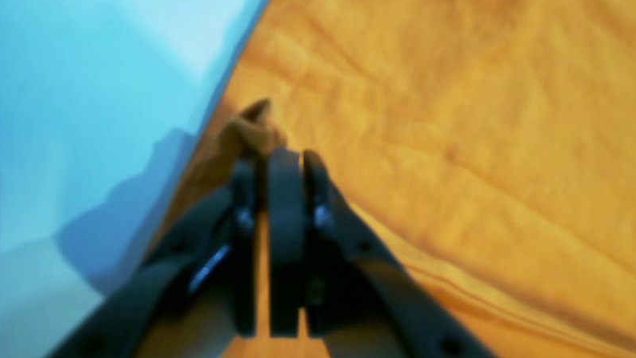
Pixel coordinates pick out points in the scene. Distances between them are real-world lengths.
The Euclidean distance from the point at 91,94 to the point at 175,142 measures 3 cm.
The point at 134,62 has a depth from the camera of 14 cm.
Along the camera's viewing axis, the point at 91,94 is 14 cm out.
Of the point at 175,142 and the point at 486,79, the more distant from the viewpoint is the point at 486,79.
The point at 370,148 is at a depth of 17 cm.
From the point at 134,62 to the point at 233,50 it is 3 cm.
